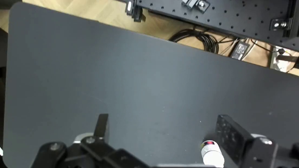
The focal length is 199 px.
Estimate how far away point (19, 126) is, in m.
0.797
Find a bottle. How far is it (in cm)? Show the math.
Location: (211, 153)
Opposite edges: (201, 154), (221, 153)
Size in pixels = sqrt((221 - 201)**2 + (154 - 153)**2) = 20 px
True size ~ 6.1 cm
Distance from the camera = focal length * true size / size in pixels = 199 * 6.1 / 20 = 60.7 cm
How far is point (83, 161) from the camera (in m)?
0.112
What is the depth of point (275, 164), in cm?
9.9
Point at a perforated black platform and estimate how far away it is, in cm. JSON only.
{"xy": [223, 16], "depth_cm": 49.6}
